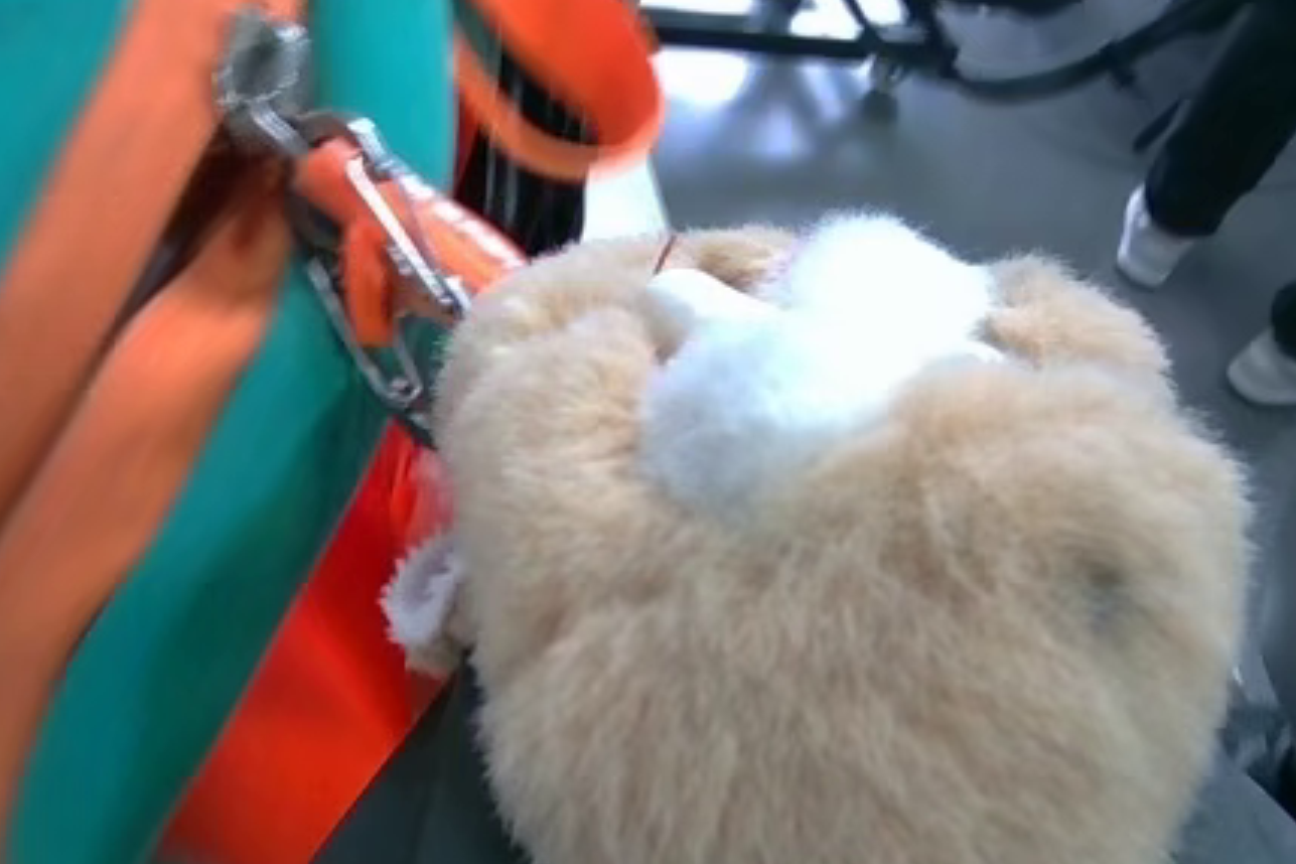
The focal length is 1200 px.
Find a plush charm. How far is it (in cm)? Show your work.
Location: (838, 566)
Endpoints: (484, 738), (1209, 738)
Size in pixels = 1209 - 484 = 725 px
Real size: about 3.9 cm
Distance from the camera = focal length * real size / size in pixels = 1200 * 3.9 / 725 = 6.5 cm
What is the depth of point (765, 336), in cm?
6.8
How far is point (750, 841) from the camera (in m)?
0.06
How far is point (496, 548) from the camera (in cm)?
6.7
